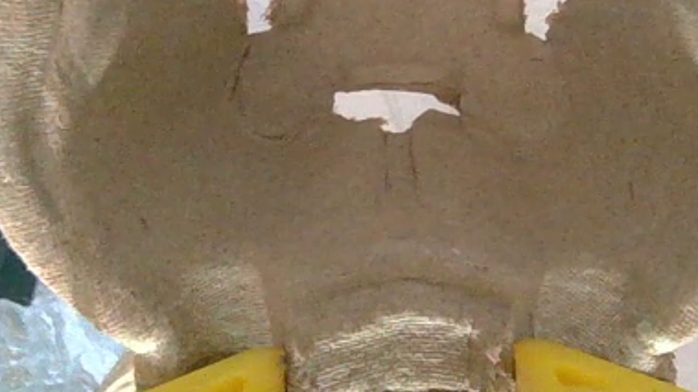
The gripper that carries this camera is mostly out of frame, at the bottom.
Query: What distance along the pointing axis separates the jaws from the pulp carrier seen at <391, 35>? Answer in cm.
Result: approximately 3.0cm
